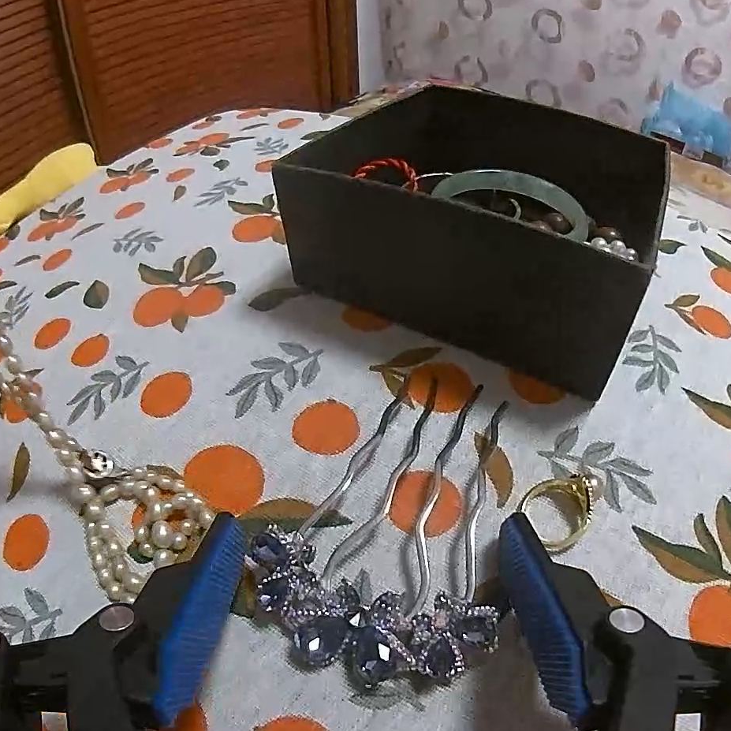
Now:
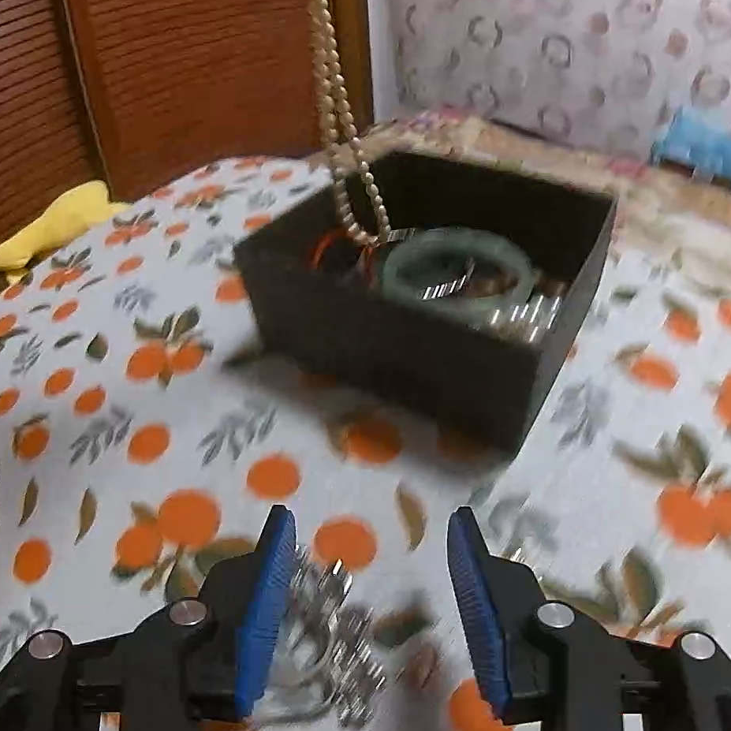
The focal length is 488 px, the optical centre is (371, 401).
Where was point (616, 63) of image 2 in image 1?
[607, 39]
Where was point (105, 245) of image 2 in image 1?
[99, 194]
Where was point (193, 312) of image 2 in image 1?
[208, 253]
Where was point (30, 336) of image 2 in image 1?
[17, 288]
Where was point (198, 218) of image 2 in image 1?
[203, 162]
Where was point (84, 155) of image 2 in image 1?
[70, 119]
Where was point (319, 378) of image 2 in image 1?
[366, 317]
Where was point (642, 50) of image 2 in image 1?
[634, 28]
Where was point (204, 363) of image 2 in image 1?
[226, 305]
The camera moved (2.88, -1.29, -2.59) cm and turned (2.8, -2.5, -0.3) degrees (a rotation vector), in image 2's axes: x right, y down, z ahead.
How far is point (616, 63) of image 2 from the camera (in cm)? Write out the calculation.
Same point in image 1: (607, 39)
Lens distortion: too large to triangulate
Estimated depth ≈ 137.2 cm
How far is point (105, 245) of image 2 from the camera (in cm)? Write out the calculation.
Same point in image 1: (99, 194)
Lens distortion: too large to triangulate
Estimated depth ≈ 33.7 cm
